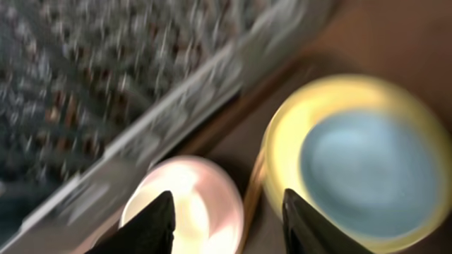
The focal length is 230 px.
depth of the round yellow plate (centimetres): 27
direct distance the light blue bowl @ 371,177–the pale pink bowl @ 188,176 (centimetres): 20
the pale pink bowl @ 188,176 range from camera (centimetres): 25
